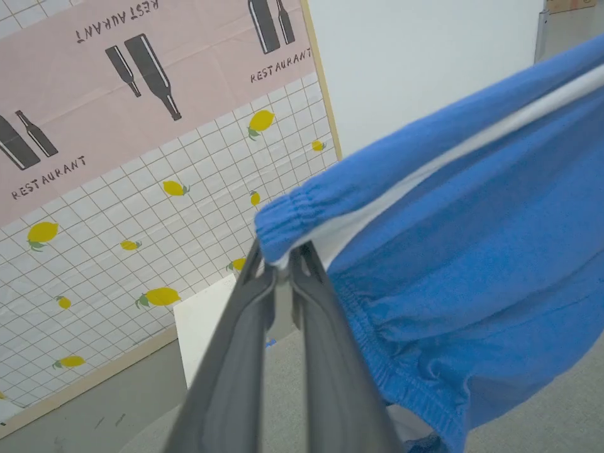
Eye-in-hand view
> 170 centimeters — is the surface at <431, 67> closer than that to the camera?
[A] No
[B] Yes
B
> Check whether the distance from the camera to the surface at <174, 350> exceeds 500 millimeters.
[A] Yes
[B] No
A
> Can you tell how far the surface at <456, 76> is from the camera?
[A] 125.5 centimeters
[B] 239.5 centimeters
A
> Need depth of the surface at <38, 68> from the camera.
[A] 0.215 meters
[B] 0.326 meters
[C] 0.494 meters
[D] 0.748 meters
C
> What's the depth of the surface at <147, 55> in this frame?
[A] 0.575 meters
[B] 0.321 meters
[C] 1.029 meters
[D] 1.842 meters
A
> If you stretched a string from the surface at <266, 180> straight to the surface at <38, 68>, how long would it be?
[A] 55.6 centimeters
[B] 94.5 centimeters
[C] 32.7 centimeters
A
